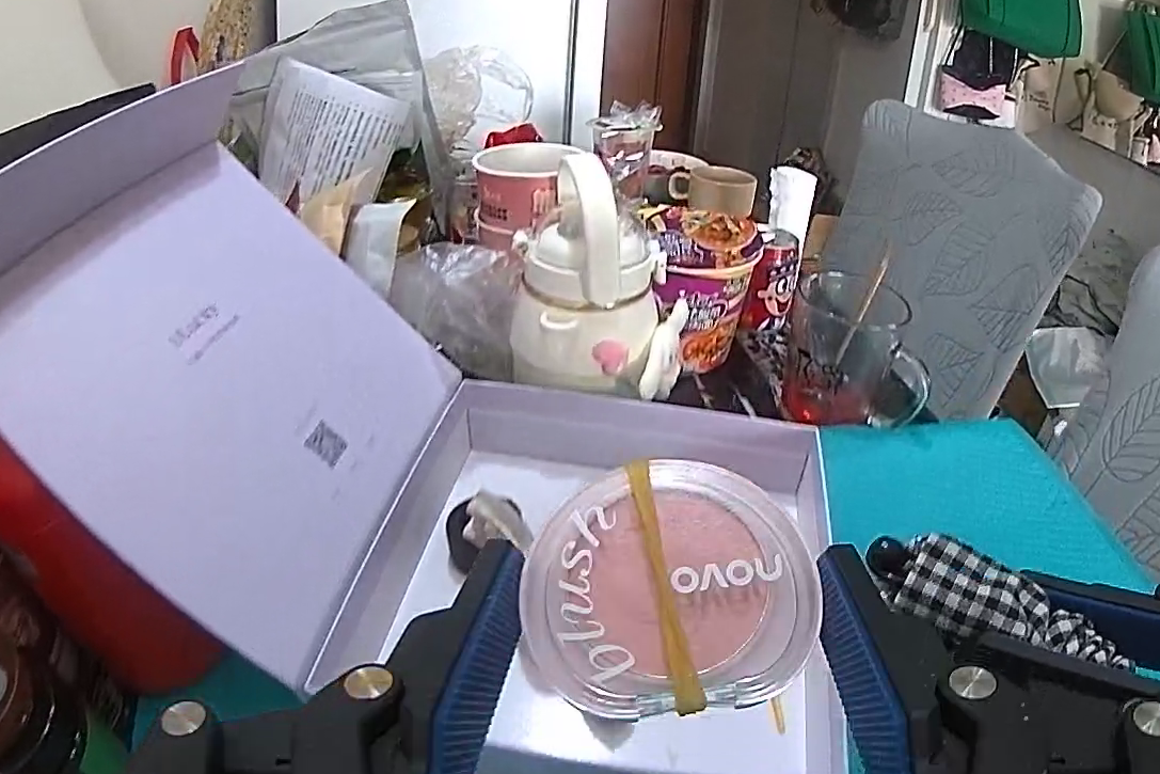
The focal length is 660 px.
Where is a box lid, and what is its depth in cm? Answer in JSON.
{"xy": [206, 387], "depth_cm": 24.2}
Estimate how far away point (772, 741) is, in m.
0.273
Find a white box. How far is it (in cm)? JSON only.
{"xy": [141, 319], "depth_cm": 22.7}
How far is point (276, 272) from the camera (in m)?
0.306
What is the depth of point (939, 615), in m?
0.135
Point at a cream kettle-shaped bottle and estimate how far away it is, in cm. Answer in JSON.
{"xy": [586, 324], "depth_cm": 38.0}
